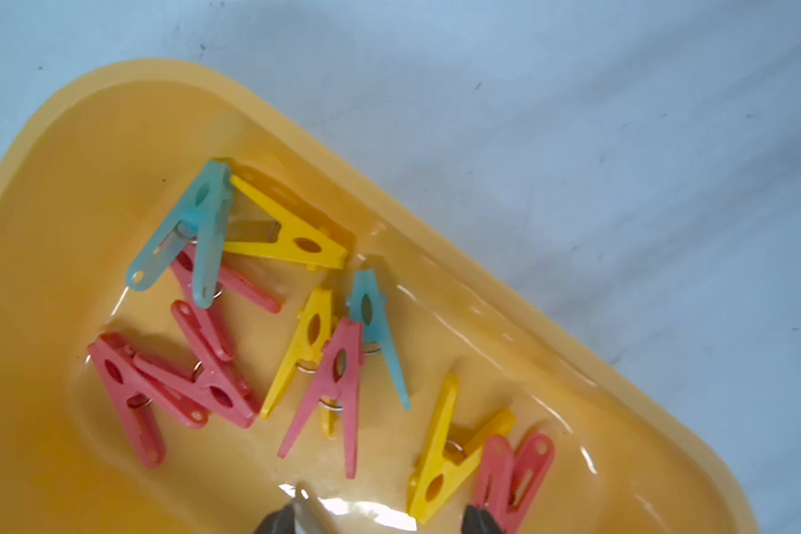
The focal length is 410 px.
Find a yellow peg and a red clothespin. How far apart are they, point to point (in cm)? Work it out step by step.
Yellow peg: pixel (445, 466), depth ≈ 16.4 cm
Red clothespin: pixel (510, 476), depth ≈ 16.5 cm
Gap across the image ≈ 2.7 cm
Depth gap = 16.5 - 16.4 = 0.1 cm
Straight-line distance = sqrt(gap across the image^2 + depth gap^2) = sqrt(2.7^2 + 0.1^2) = 2.7 cm
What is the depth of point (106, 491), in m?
0.171
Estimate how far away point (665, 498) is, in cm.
14.7
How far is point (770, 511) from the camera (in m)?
0.169
